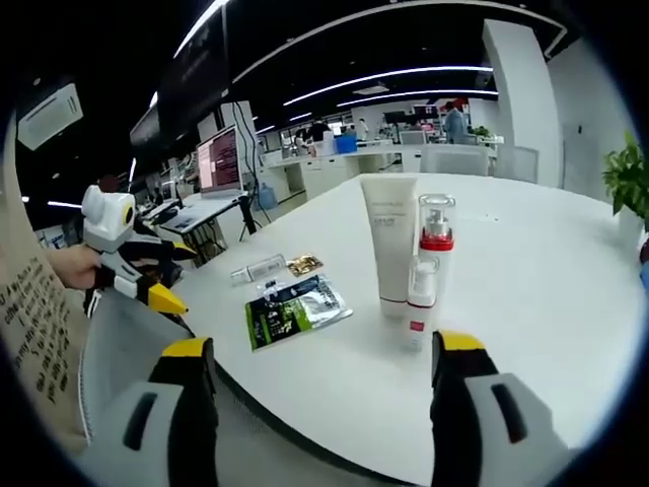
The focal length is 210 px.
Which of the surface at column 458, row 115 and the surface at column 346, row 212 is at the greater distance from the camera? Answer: The surface at column 458, row 115.
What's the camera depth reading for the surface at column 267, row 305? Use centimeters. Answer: 34.8 cm.
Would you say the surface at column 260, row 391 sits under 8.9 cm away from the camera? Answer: No.
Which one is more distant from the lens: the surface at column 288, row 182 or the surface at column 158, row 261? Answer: The surface at column 288, row 182.
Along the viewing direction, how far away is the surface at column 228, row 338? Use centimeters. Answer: 29.3 cm.
